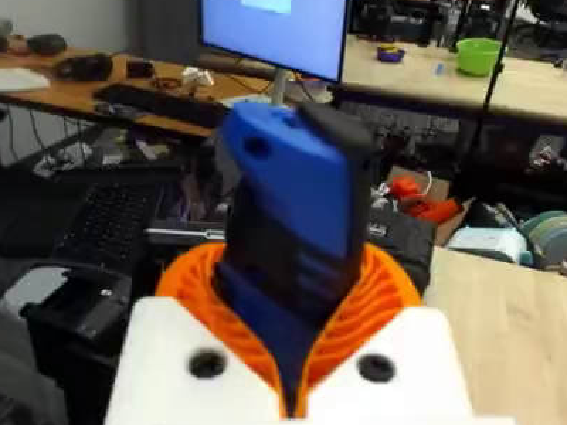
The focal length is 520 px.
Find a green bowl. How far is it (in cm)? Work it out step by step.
Pixel: (476, 50)
Edge pixels: (457, 57), (496, 57)
Size in the image = 496 - 457 = 39 px
True size ≈ 16.8 cm
Depth = focal length * true size / size in the image = 520 * 16.8 / 39 = 224.0 cm
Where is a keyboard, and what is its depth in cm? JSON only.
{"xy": [200, 112], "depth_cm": 169.2}
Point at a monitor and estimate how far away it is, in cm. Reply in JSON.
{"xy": [272, 20], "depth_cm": 160.0}
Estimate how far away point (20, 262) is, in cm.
40.8
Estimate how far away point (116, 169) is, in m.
1.03
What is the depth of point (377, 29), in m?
2.92
